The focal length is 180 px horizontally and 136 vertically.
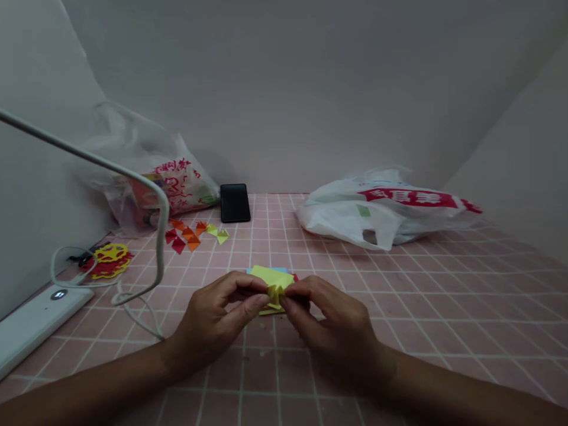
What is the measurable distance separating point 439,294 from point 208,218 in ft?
1.621

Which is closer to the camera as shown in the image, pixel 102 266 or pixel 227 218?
pixel 102 266

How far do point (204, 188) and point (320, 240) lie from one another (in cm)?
33.1

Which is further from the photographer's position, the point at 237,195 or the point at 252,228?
the point at 237,195

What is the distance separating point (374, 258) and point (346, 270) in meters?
0.075

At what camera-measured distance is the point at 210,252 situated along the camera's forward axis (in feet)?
1.205

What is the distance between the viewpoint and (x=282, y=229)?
18.11 inches

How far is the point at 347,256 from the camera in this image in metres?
0.397

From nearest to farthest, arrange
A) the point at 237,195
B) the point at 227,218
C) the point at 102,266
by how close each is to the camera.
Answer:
the point at 102,266 < the point at 227,218 < the point at 237,195

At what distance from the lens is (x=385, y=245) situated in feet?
1.169

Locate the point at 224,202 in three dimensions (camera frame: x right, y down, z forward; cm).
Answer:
(-16.8, -4.1, 49.5)

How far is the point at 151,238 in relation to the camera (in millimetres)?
385

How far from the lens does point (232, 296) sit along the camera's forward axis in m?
0.216

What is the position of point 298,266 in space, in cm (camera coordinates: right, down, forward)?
(2.6, 13.4, 35.7)

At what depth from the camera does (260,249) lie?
388mm

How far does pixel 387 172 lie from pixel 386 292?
443mm

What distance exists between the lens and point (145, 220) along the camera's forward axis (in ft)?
1.235

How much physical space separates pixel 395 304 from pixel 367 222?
0.176m

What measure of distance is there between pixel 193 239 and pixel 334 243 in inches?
12.22

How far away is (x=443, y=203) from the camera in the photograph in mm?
385

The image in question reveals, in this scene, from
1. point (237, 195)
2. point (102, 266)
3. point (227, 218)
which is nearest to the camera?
point (102, 266)

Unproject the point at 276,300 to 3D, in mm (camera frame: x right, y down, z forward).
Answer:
(-9, 127, 199)
